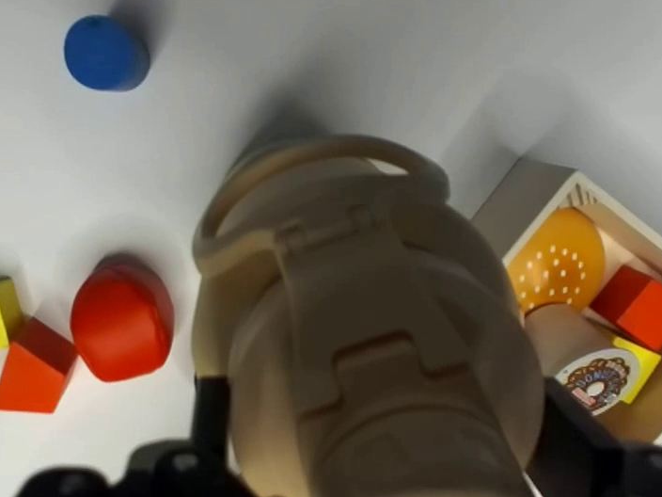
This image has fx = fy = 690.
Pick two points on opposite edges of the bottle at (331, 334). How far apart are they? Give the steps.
Actual span ≈ 8.6 cm
Opposite edges: (193, 334), (527, 334)
Span in the image = 527 − 193 = 334 px
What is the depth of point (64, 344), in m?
0.40
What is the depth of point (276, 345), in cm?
15.1
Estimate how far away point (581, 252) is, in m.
0.36
